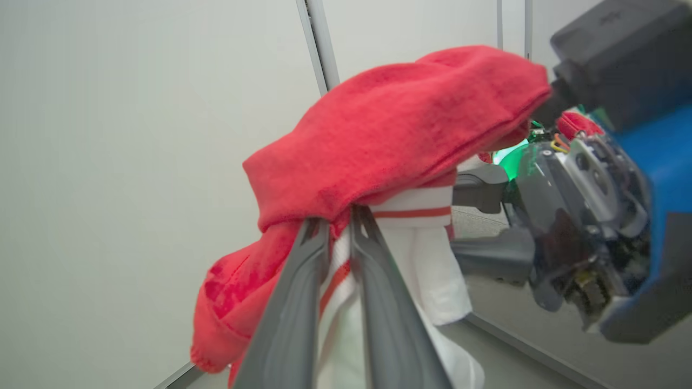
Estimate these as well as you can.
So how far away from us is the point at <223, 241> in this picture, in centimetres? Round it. 64 cm
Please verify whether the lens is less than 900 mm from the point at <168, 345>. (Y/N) Y
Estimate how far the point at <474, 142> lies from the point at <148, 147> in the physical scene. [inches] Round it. 24 in
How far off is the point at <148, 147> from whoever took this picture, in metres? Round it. 0.51 m
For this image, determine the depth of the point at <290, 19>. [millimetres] 629 mm
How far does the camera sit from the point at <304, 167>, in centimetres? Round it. 10 cm
